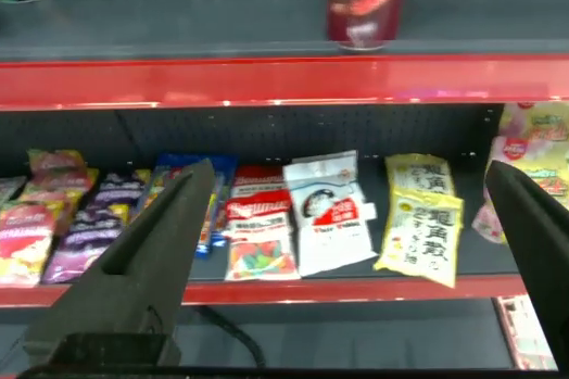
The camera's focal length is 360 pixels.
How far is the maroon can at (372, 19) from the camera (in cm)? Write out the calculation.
Actual span ≈ 5.9 cm
Edges: (328, 19), (399, 19)
Span in pixels = 399 − 328 = 71 px
Distance from the camera = focal length × actual span / span in pixels = 360 × 5.9 / 71 = 29.9 cm
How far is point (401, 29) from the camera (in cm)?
32.0
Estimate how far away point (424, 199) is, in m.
0.699
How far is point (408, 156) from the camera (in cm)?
77.8
